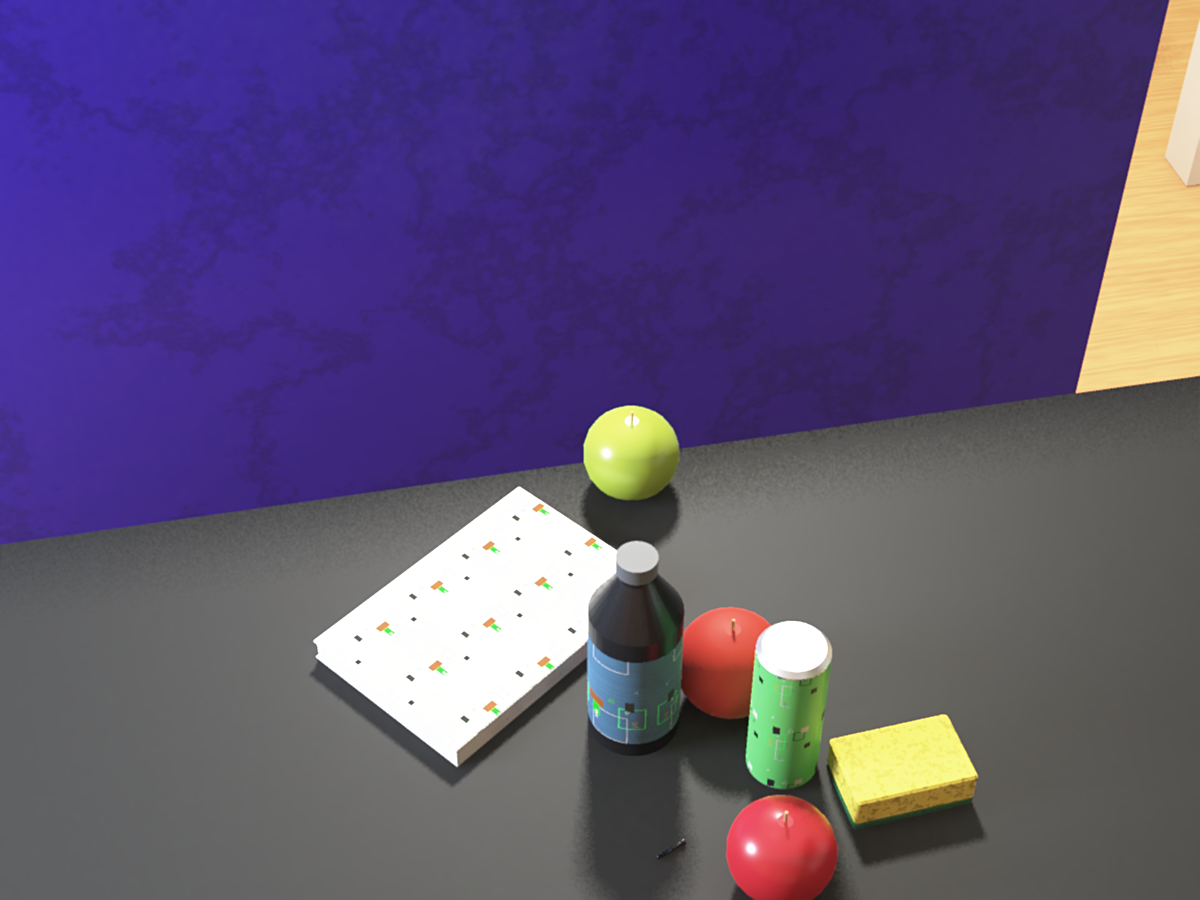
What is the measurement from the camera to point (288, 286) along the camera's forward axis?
178.2 centimetres

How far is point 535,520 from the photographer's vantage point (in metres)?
1.541

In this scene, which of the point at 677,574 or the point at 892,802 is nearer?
the point at 892,802

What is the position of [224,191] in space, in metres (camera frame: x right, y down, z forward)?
(-0.342, -0.236, 1.695)

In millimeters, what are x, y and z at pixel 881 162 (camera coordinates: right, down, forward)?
(276, -282, 1826)

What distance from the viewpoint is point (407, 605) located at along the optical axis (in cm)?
147.3

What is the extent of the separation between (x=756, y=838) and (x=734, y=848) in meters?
0.020

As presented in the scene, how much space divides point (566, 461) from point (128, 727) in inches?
28.17

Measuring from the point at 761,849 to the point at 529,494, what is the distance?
42.1cm

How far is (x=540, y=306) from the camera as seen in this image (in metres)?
1.862

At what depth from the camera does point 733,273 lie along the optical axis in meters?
1.884

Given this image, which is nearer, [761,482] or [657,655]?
[657,655]

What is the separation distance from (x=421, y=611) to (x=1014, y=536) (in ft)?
1.637

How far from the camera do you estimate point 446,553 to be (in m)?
1.514

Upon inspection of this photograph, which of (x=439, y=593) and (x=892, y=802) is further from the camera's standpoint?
(x=439, y=593)

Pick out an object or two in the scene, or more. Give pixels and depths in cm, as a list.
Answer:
- can (788, 704): 129.7 cm
- bottle (634, 655): 131.1 cm

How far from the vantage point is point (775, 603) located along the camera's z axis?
1502 mm

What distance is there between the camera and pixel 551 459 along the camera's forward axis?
2.011 metres
